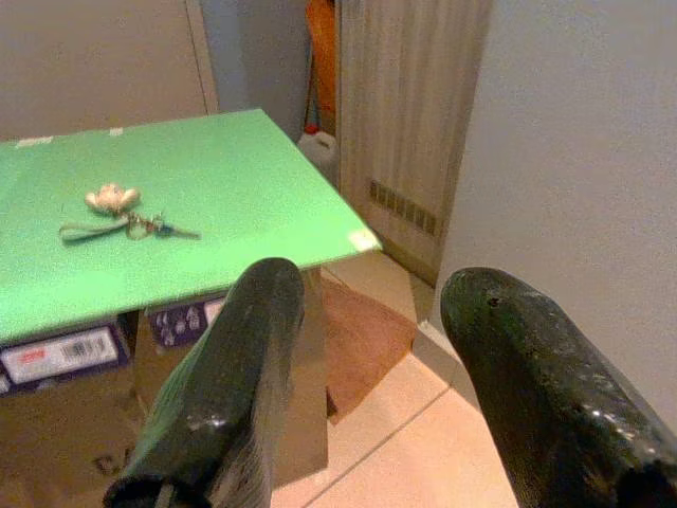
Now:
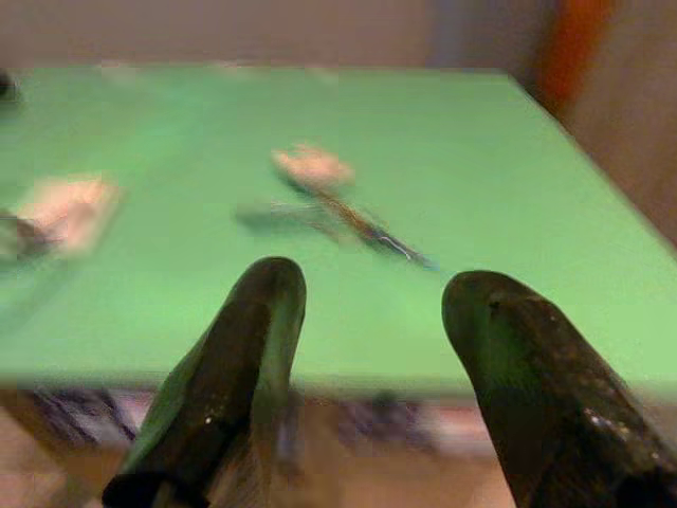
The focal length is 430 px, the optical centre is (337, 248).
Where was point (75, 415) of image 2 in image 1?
out of view
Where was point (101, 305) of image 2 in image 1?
out of view
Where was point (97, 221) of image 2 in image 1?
out of view
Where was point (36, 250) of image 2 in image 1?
out of view
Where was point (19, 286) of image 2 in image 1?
out of view
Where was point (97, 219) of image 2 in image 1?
out of view
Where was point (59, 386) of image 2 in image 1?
out of view
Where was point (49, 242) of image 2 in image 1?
out of view
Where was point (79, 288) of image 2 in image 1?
out of view
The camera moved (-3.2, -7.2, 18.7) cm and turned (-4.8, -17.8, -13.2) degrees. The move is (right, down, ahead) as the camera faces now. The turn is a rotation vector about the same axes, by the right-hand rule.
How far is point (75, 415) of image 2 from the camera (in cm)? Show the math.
Same point in image 1: out of view, so can't triangulate
Depth ≈ 20.5 cm
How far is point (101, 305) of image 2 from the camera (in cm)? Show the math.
Same point in image 1: out of view, so can't triangulate
Depth ≈ 23.8 cm
